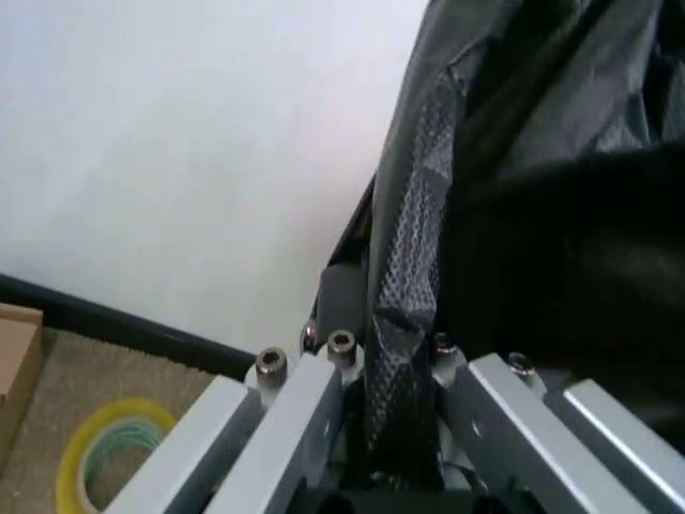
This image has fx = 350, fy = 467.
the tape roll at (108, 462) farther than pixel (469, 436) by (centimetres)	31
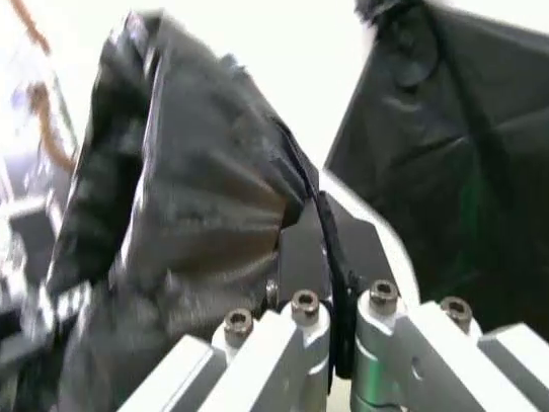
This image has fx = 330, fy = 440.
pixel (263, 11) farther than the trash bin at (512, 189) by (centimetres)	16
